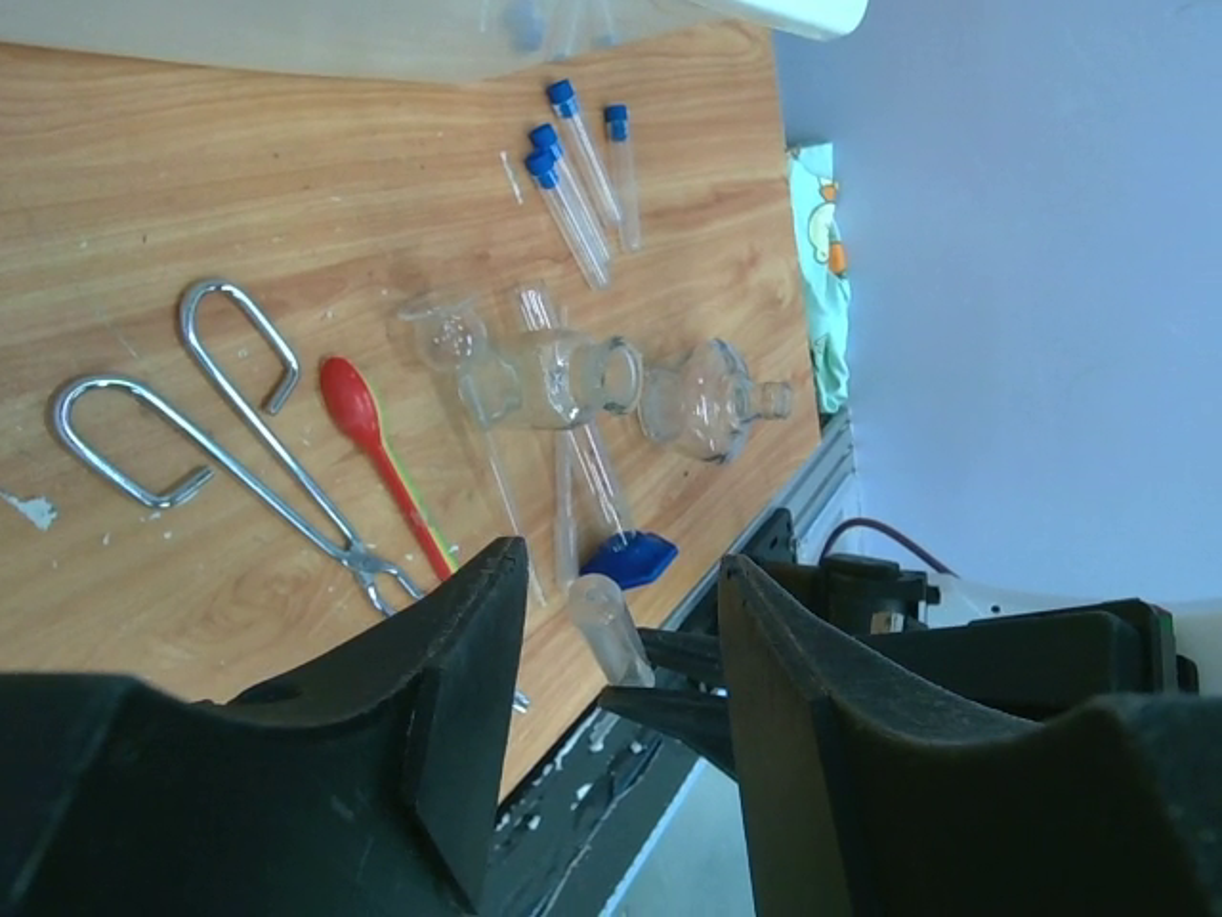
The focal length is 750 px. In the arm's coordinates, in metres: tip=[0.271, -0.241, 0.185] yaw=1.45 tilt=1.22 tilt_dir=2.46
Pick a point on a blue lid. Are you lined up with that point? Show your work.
Blue lid: pixel (634, 558)
Spot straight below the gripper: (193, 525)
Gap right in the image ≈ 0.220 m
Gap up in the image ≈ -0.021 m
Image right, in the arm's axes = (cos(yaw), sin(yaw)) = (cos(1.45), sin(1.45)) = (0.121, 0.993)
Image up, in the arm's axes = (-sin(yaw), cos(yaw)) = (-0.993, 0.121)
Move = gap right × image right + gap up × image up = 0.220 × (0.121, 0.993) + (-0.021) × (-0.993, 0.121) = (0.047, 0.216) m
Goal = tip + move = (0.271, -0.241) + (0.047, 0.216) = (0.318, -0.025) m
Distance to move = √(0.047² + 0.216²) = 0.221 m
Lined up (within 0.02 m)? 0.221 ≥ 0.02, so no
